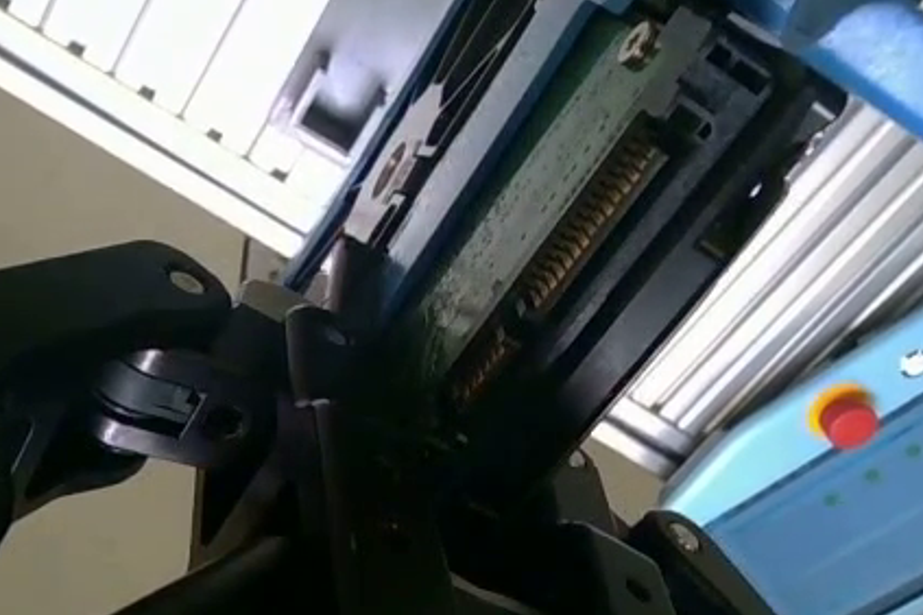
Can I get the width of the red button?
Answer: Side to side, the width of the red button is about 29 millimetres.
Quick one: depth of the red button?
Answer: In camera coordinates, the red button has a depth of 486 millimetres.
